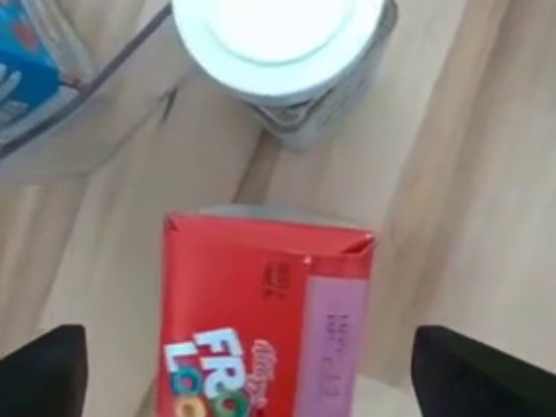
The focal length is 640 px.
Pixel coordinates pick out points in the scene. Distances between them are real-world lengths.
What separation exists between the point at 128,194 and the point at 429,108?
0.117 metres

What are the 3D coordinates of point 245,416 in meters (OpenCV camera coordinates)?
(-0.006, 0.040, 0.121)

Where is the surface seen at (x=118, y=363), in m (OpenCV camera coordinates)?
(-0.064, 0.062, 0.246)

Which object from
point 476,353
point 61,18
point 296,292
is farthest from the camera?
point 61,18

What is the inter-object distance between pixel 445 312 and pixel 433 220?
34mm

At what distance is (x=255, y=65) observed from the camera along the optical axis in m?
0.137

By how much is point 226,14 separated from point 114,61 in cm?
11.3

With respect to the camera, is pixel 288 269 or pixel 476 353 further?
pixel 288 269

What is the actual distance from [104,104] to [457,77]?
132 mm

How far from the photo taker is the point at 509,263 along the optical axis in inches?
9.40

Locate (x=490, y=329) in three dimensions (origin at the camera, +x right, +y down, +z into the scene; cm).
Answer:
(7.6, 4.5, 23.9)

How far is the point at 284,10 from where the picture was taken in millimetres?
136

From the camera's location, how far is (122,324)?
0.246 meters

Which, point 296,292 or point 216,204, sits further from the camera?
point 216,204

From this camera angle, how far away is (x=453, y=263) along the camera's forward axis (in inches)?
9.45

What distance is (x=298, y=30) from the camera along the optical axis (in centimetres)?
13.6

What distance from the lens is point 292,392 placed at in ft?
0.394

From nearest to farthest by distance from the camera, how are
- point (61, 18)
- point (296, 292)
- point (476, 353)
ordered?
point (476, 353) → point (296, 292) → point (61, 18)

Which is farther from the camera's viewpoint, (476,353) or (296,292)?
(296,292)

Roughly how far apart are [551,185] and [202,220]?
0.158 metres

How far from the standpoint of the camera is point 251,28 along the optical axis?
136mm

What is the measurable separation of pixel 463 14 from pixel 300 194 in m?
0.085

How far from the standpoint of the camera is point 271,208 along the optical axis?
243 mm
